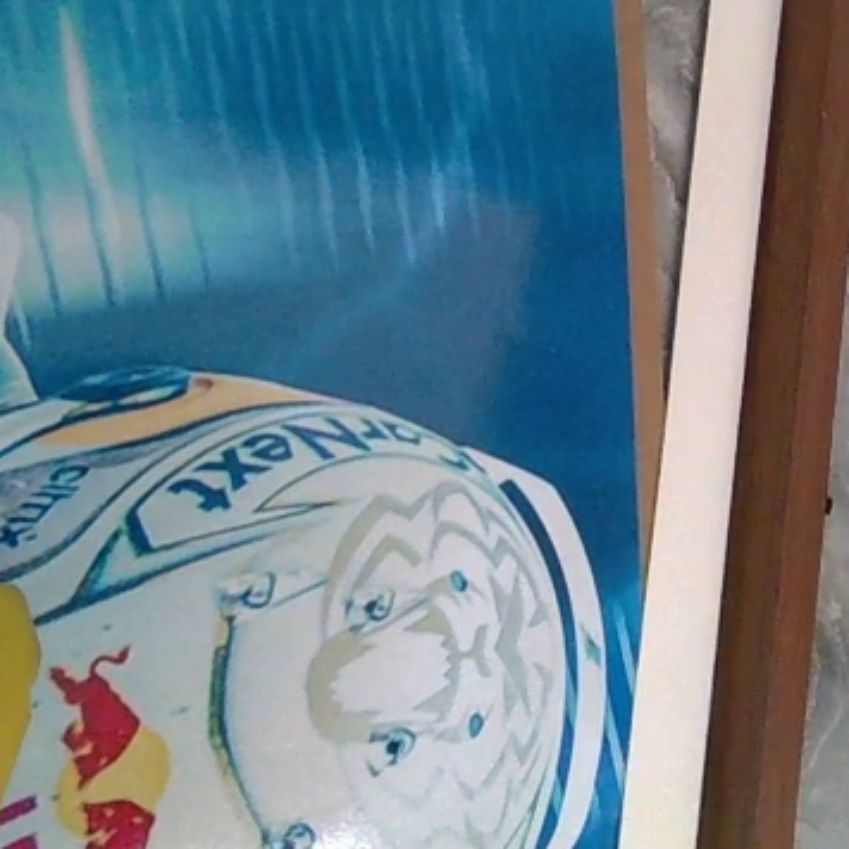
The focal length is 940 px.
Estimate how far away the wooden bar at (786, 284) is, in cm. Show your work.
Physical span ≈ 2.1 cm
Endpoints: (756, 281), (844, 290)
Apparent span = √((844 - 756)² + (290 - 281)²) = 88 px
Distance from the camera = focal length × physical span / apparent span = 940 × 2.1 / 88 = 22.4 cm
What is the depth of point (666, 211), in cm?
20.3
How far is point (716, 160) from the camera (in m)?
0.212
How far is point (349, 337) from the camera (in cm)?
15.8
